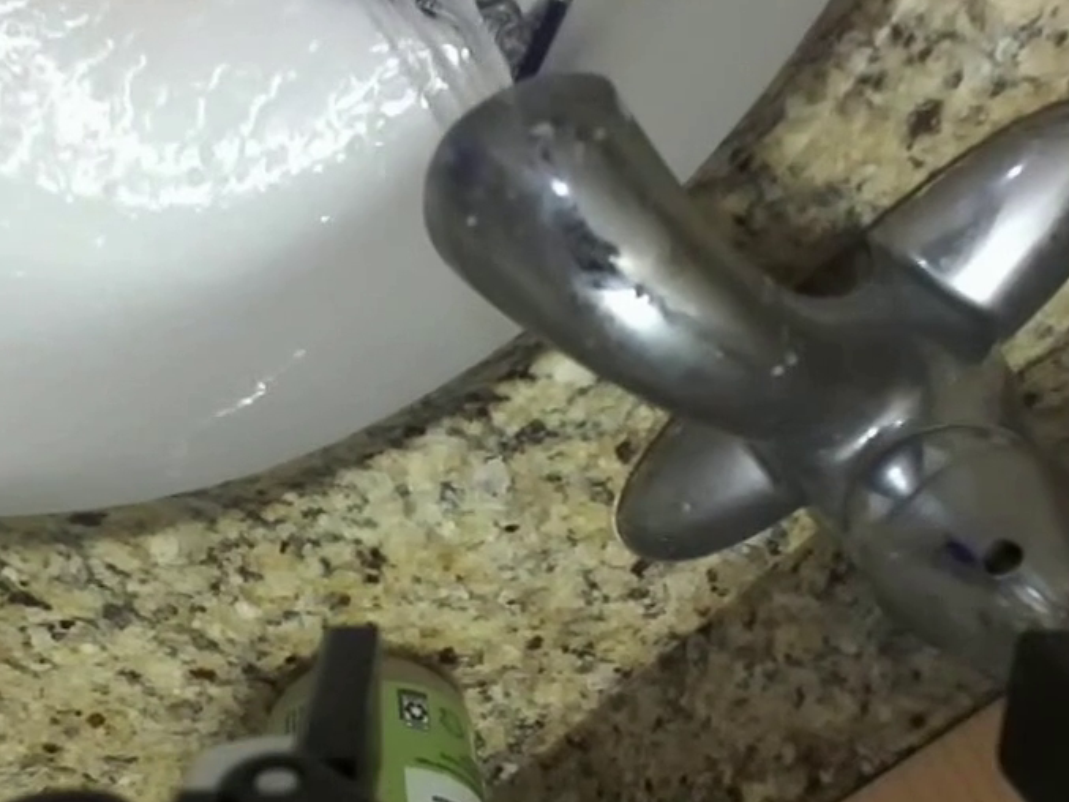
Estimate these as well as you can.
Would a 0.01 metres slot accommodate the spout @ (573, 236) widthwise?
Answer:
No
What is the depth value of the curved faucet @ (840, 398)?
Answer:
0.230 metres
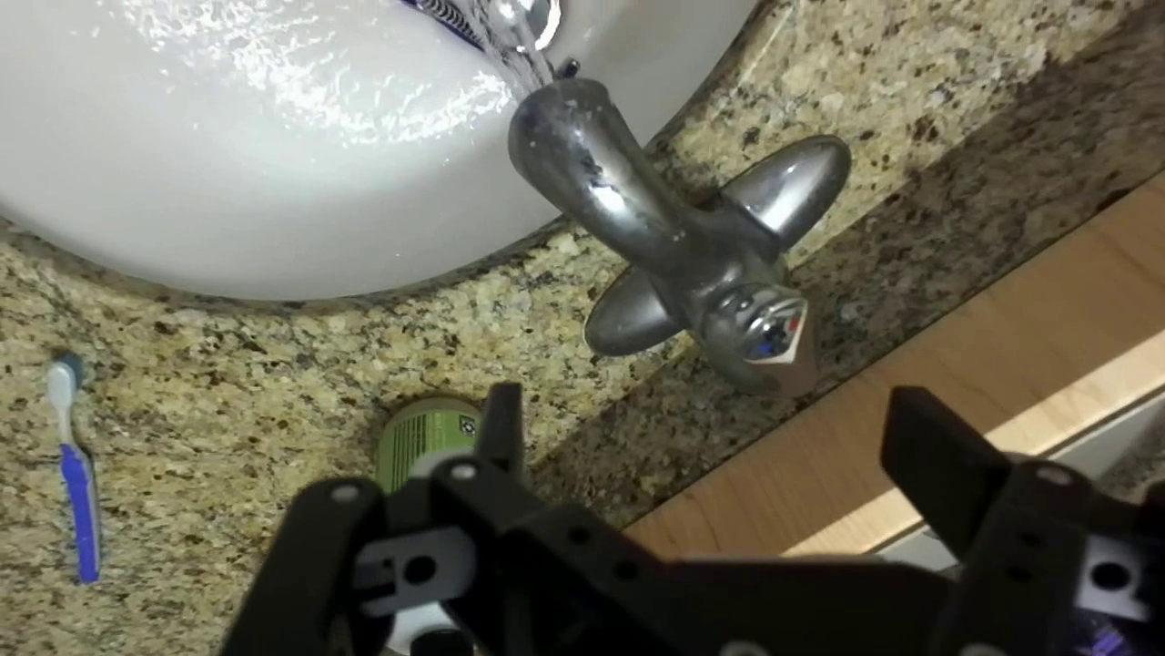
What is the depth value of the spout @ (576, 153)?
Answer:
0.222 metres
